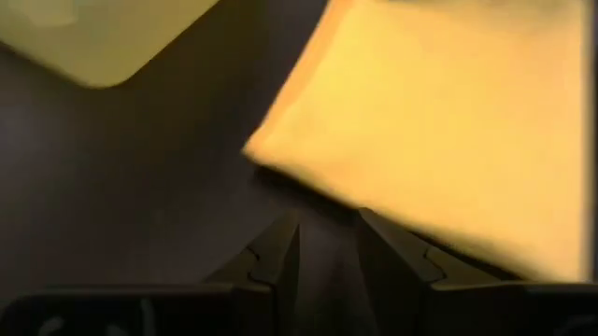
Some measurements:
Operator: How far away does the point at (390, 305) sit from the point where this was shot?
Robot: 76 millimeters
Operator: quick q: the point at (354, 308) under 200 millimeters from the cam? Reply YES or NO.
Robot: YES
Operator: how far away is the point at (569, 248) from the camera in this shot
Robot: 123 millimeters
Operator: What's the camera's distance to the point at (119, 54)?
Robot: 166 millimeters
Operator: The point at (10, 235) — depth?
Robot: 133 millimeters
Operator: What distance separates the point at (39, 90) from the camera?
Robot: 174 millimeters
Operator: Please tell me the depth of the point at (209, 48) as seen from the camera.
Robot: 197 millimeters
